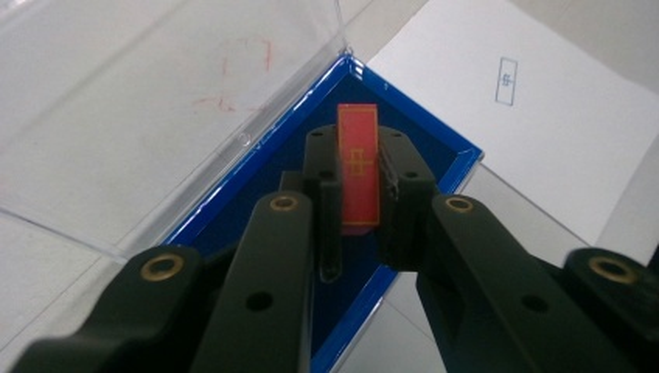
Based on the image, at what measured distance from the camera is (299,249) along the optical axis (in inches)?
2.57

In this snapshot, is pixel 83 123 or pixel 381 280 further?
pixel 83 123

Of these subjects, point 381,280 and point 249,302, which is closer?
point 249,302

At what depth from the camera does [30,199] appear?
149 millimetres

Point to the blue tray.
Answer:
(423, 143)

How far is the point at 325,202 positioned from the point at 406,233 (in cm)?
2.3

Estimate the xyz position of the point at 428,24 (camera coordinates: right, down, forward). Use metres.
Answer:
(0.057, -0.094, 0.194)

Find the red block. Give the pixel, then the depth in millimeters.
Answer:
(358, 176), 103 millimeters

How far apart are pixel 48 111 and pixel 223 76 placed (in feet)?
0.274

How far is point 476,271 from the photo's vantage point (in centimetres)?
6.0

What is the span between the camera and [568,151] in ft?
0.586

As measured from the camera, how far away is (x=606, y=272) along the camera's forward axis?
63mm

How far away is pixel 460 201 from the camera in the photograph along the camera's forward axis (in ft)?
0.270

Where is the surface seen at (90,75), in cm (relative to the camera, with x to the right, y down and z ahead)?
(-12.0, -5.6, 16.8)

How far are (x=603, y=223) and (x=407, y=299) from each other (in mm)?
110

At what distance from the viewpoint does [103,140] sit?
160 millimetres

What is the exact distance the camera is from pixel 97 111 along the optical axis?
163 millimetres

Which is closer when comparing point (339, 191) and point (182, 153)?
point (339, 191)

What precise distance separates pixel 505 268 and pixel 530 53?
18.3 centimetres
